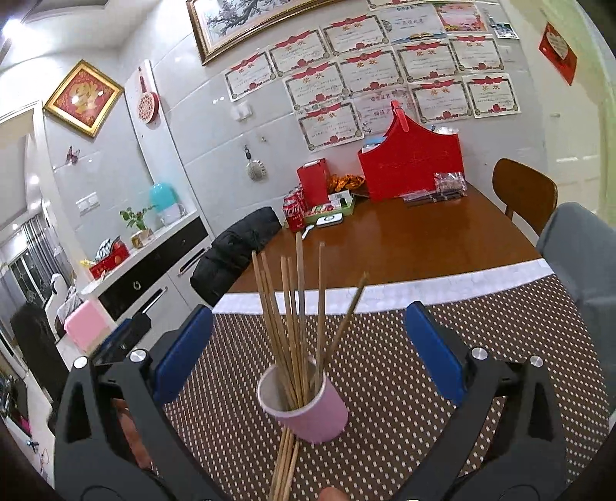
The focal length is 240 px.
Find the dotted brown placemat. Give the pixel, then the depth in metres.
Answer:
(404, 385), 0.260 metres

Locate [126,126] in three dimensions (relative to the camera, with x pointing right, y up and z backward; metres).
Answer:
(-1.279, 0.784, -1.157)

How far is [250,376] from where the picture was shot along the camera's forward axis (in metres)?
0.358

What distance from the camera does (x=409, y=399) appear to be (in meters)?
0.240

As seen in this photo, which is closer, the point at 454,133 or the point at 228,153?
the point at 454,133

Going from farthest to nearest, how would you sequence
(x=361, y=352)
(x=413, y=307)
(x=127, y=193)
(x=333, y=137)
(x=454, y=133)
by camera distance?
(x=127, y=193) > (x=333, y=137) > (x=454, y=133) > (x=361, y=352) > (x=413, y=307)

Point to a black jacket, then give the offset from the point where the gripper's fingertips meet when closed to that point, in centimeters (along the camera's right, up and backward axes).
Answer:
(239, 247), offset (-26.2, 0.6, -73.0)

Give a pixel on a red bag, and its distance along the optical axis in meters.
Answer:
(412, 162), 0.794 meters

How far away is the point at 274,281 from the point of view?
2.065 feet

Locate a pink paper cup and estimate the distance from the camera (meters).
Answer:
(308, 412), 0.189 meters

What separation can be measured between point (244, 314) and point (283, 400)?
0.313 meters

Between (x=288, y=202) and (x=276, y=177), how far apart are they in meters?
0.339

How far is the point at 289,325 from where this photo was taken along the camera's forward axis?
0.829 feet

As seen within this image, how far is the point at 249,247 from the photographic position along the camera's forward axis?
2.909 ft

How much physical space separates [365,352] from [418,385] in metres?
0.107

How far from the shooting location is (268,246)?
856 mm

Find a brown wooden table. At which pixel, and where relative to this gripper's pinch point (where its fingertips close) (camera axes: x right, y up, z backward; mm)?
(404, 239), offset (251, 35, -466)

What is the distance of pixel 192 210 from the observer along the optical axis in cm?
140.6

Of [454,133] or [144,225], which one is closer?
[454,133]

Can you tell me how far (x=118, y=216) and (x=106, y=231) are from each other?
12.6 centimetres

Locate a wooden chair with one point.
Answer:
[524,197]

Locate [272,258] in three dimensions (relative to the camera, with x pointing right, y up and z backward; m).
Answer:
(-0.118, -0.063, -0.757)

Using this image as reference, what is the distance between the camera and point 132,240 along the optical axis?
104.7 cm
